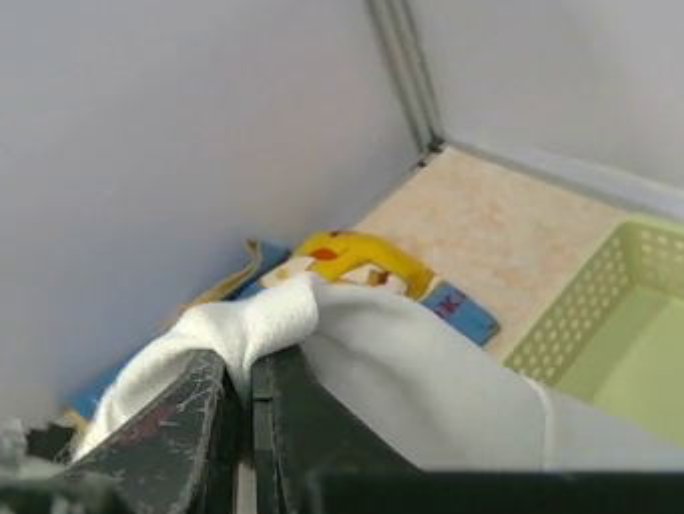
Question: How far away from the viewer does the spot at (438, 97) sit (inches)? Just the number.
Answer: 39.8

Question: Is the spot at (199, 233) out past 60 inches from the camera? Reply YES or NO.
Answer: NO

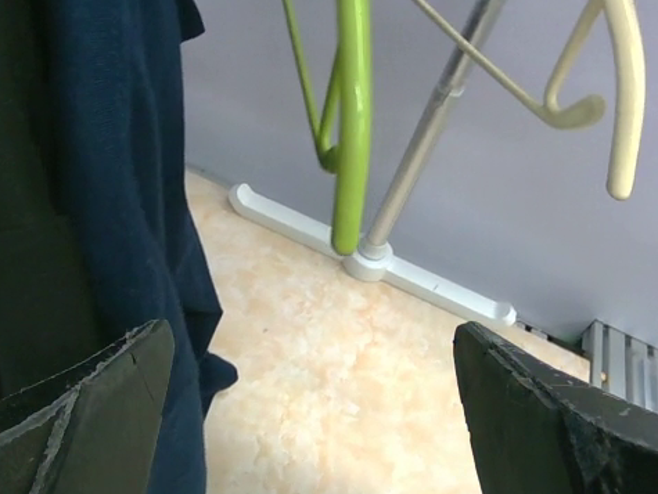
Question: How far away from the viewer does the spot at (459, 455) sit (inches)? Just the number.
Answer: 20.8

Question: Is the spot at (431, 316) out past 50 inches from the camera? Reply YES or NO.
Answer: NO

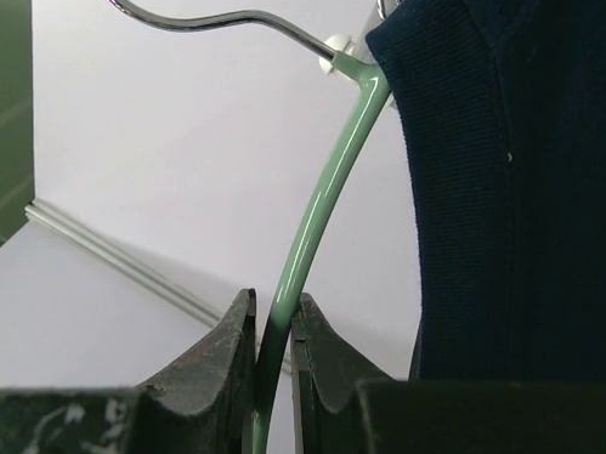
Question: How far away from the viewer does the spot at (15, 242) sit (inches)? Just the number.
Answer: 37.1

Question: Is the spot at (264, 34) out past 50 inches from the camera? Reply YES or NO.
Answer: NO

